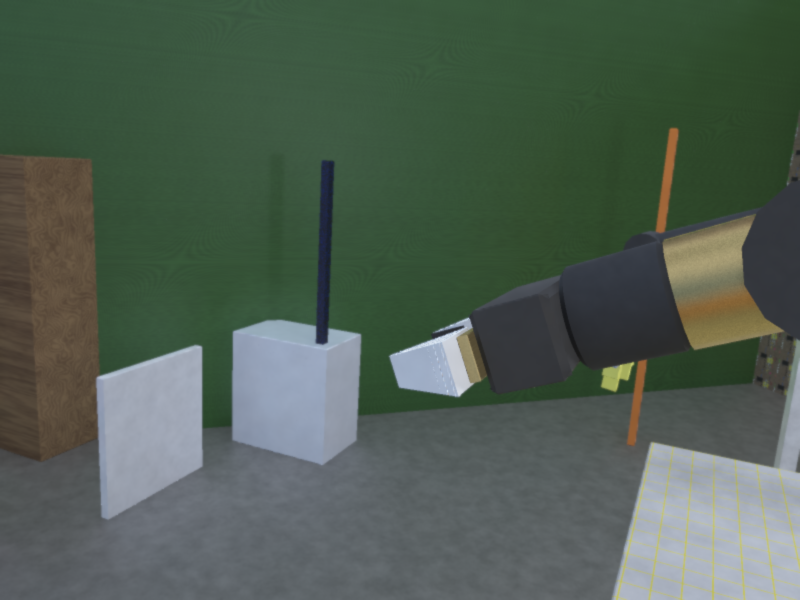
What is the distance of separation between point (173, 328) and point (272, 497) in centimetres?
91.7

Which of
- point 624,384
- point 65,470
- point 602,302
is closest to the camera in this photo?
point 602,302

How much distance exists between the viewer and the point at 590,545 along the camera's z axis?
91.69 inches

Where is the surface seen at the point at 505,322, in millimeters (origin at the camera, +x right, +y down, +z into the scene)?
(50, 11, 318)

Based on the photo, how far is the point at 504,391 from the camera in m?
0.324

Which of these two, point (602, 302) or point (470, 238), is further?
point (470, 238)

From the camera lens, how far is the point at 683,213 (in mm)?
3797

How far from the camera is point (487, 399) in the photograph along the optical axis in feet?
11.849

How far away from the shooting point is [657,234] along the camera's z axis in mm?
1031

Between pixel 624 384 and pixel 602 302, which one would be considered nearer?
pixel 602 302

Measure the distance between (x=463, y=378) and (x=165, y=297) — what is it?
2.811 m

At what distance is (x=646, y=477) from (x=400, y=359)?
0.761 meters

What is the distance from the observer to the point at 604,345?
316 millimetres

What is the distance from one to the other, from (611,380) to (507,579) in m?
1.282

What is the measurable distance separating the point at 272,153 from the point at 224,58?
16.86 inches

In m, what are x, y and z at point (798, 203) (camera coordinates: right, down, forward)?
(0.157, -0.038, 0.266)

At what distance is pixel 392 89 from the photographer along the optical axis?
3074mm

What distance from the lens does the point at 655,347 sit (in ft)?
1.022

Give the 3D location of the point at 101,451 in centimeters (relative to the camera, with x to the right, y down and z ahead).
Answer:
(-100.5, 51.0, 226.7)

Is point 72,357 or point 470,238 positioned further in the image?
point 470,238

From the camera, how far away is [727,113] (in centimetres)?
375.3

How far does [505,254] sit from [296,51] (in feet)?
4.628

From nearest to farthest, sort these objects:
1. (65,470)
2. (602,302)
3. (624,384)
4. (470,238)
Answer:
(602,302)
(65,470)
(470,238)
(624,384)
